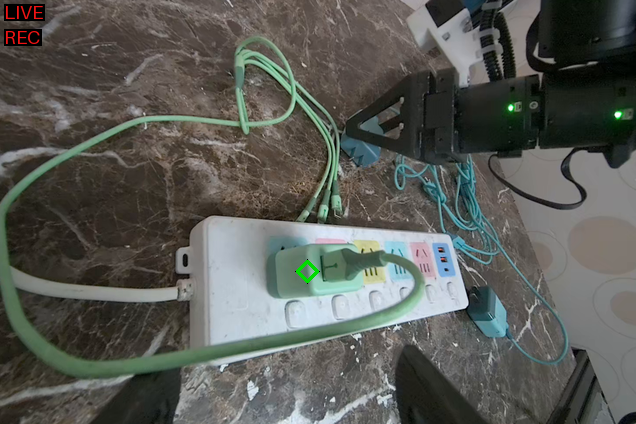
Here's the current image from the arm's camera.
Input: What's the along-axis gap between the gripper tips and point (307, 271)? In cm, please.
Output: ~6.0 centimeters
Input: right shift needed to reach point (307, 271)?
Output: yes
